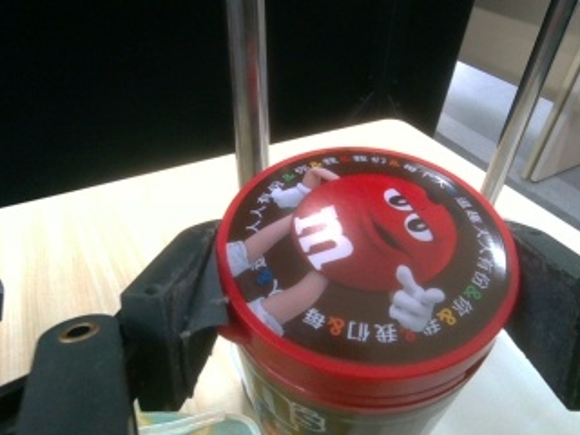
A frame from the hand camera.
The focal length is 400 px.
Is the breadth of the red lid smaller than 1.3 inches?
nope

What's the range from the camera to the red lid, in inches? Leave out the unit.
3.1

